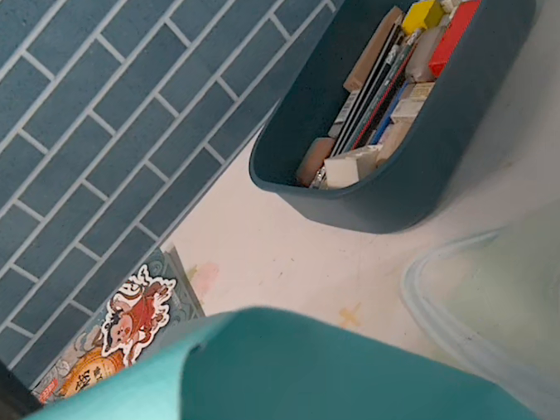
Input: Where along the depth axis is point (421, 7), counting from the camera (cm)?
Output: 50 cm.
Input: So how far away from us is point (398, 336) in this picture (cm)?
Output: 36 cm.
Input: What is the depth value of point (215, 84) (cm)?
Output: 67 cm.
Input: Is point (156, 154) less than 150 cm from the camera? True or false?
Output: True.
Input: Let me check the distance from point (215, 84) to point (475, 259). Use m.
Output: 0.41 m.
